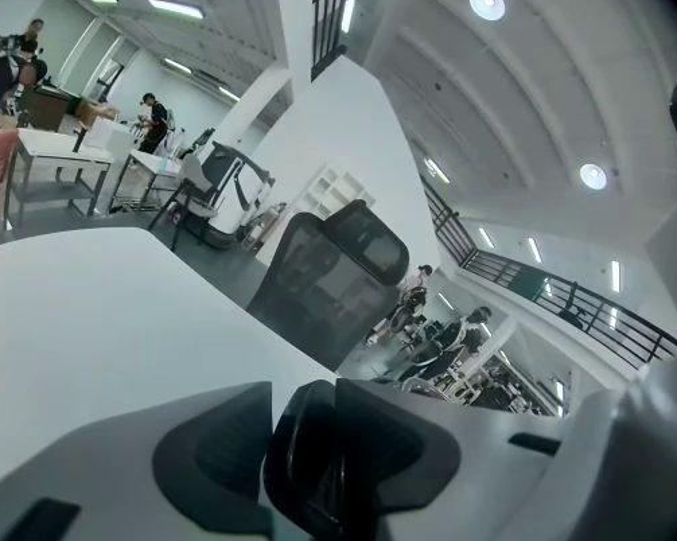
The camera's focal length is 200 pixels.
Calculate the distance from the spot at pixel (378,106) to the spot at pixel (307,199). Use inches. 84.6 in
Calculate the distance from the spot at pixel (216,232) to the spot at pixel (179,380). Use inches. 88.1 in
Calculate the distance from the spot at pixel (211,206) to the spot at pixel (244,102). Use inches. 59.3 in
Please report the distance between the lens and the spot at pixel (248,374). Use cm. 29.2 cm
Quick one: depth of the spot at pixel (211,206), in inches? 74.4 in
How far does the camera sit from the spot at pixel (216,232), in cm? 201.7 cm
